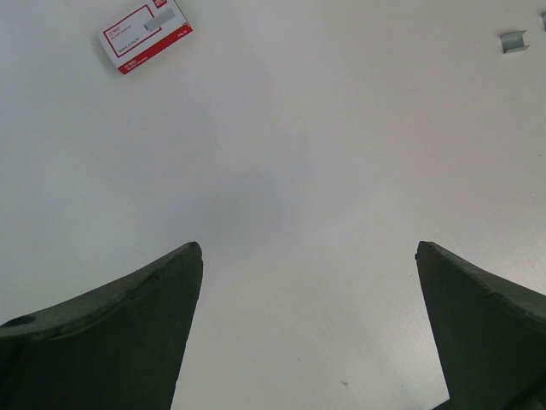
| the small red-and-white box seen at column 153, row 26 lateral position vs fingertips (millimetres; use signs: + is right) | -126 |
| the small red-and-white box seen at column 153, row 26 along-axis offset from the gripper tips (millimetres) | 218 |
